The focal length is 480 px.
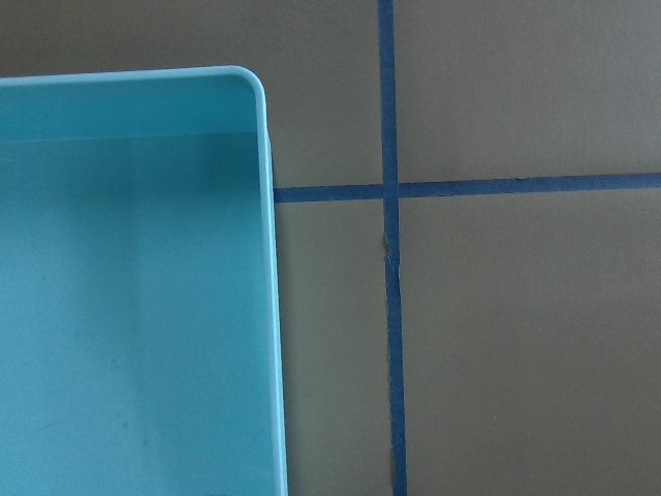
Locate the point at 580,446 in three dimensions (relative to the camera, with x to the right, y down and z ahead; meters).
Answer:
(0.176, 0.142, 0.337)

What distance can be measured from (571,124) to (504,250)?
97mm

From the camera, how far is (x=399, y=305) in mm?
332

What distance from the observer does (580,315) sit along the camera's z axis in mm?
333

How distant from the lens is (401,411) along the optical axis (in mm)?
335

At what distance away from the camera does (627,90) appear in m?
0.33

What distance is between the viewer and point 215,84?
23.2cm

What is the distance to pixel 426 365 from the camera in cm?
33.4

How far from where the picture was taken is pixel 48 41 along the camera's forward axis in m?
0.32

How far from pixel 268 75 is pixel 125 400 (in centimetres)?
24.4

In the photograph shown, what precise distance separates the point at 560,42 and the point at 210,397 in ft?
1.12

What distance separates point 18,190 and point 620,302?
0.42 metres

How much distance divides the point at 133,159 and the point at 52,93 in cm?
9.1

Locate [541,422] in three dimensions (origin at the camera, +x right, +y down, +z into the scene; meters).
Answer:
(0.148, 0.124, 0.336)

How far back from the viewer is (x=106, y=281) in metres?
0.33

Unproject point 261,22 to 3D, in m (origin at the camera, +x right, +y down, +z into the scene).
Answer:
(-0.047, -0.151, 0.322)

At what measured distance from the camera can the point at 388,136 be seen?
1.070 ft

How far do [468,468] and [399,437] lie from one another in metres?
0.05
